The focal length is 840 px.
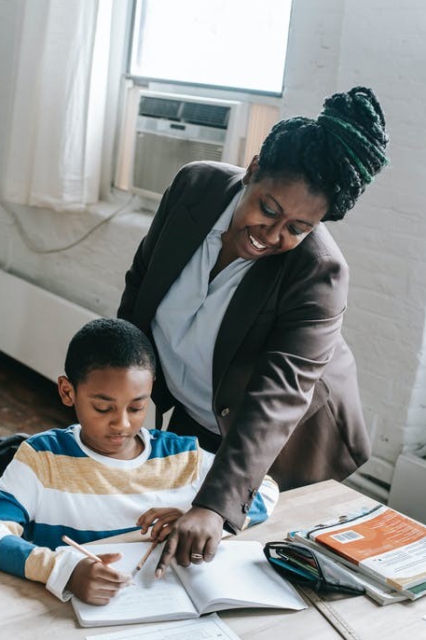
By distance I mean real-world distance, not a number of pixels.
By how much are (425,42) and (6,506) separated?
1.73 meters

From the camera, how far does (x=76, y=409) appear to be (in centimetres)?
153

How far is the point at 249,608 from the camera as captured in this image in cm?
128

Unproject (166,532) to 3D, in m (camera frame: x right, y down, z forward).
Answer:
(-0.08, 0.35, 1.38)

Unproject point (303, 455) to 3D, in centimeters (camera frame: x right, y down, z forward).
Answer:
(20, 30, 186)

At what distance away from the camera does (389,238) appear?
2.50 m

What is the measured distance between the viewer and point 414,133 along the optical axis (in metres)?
2.40

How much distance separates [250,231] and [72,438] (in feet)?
1.65

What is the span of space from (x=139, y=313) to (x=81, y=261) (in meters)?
2.00

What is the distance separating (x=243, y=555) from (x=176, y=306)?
626 mm

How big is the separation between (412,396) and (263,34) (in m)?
1.49

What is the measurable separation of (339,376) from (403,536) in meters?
0.44

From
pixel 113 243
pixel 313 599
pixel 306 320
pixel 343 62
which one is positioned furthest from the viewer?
pixel 113 243

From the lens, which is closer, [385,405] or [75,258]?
[385,405]

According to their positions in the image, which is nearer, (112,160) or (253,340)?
(253,340)

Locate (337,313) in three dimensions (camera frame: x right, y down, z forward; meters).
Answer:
(0.24, -0.01, 1.64)

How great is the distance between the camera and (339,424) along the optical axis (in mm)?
1864

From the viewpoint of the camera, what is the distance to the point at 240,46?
3.23 meters

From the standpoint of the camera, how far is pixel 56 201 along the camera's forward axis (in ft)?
12.0

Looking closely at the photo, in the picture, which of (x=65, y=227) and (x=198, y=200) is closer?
(x=198, y=200)

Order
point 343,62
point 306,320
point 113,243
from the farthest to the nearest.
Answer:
point 113,243 → point 343,62 → point 306,320

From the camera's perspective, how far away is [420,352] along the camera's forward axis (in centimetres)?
246

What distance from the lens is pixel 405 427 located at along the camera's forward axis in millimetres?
2532
